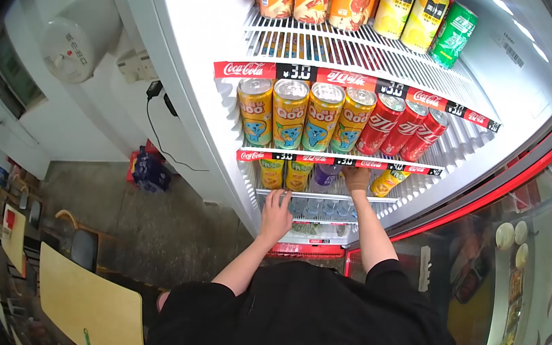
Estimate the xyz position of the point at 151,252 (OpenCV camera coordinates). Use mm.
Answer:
(-1069, 673, 1470)

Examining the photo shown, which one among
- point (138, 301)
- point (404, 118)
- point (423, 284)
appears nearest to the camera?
point (404, 118)

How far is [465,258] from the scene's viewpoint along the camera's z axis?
102.2cm

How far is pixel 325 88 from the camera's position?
1.000ft

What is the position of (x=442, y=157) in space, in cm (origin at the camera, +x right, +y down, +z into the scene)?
(43.6, -4.4, 42.3)

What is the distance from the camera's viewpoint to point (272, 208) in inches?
23.29

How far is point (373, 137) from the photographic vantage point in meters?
0.38

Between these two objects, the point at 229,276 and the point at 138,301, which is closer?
the point at 229,276

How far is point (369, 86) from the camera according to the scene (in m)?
0.23

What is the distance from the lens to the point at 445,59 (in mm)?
255

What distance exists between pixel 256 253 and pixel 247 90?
397 millimetres

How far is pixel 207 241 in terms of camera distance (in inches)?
59.37

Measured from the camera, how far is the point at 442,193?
0.43 m

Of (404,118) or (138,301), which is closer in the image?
(404,118)

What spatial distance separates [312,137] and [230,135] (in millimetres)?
145

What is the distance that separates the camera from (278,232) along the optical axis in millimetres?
573

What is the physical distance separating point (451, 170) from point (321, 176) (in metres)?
0.36

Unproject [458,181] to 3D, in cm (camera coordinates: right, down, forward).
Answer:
(45.1, 1.8, 37.2)

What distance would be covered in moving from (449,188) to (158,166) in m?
1.77

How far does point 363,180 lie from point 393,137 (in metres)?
0.23

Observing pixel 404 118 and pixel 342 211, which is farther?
pixel 342 211

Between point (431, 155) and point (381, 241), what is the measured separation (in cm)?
25.9

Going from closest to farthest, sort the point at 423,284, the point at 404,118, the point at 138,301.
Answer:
the point at 404,118 < the point at 423,284 < the point at 138,301
